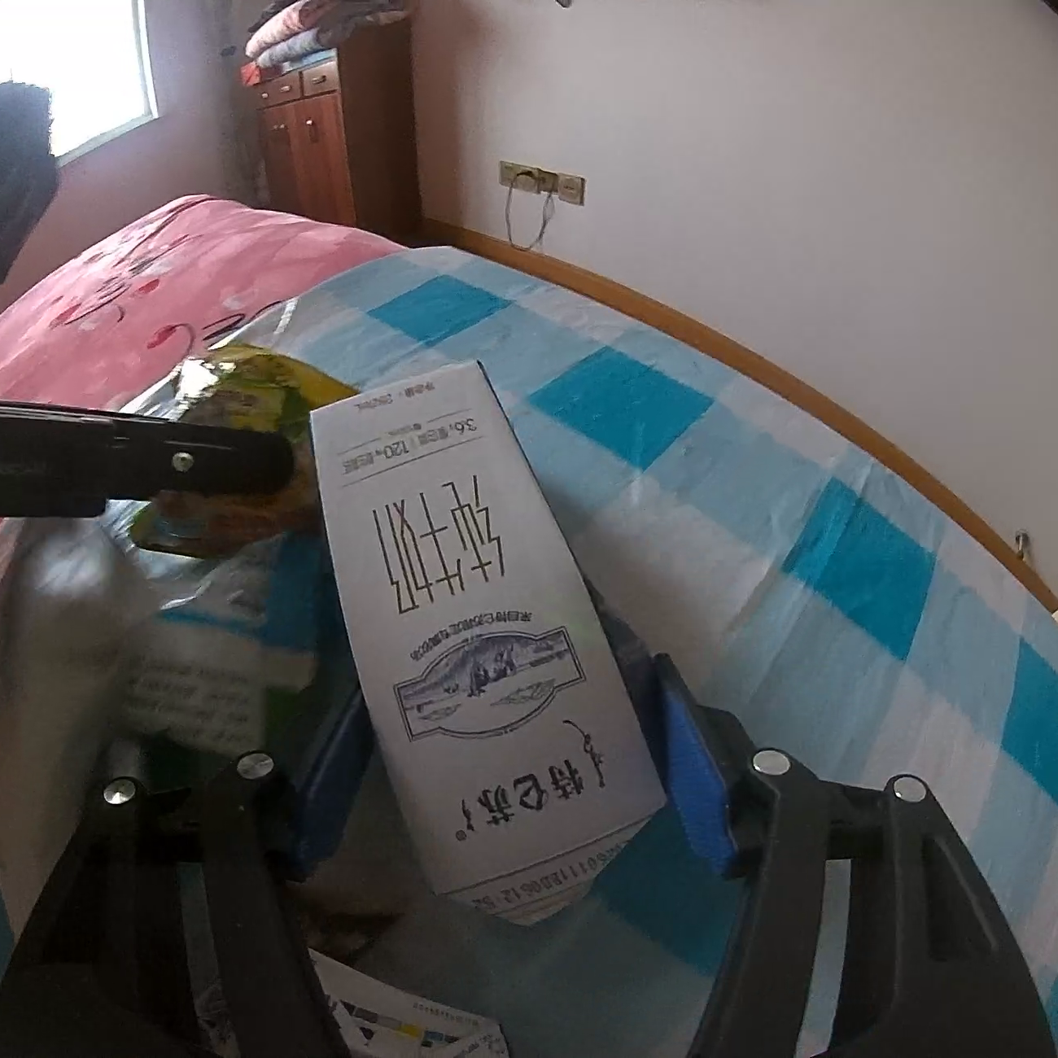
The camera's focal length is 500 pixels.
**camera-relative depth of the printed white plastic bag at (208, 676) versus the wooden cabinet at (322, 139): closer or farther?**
closer

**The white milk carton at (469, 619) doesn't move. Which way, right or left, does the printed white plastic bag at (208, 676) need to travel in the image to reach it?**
right

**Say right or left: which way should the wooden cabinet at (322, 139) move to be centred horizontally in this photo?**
right

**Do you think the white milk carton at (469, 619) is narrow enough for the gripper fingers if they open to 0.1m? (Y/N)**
Y

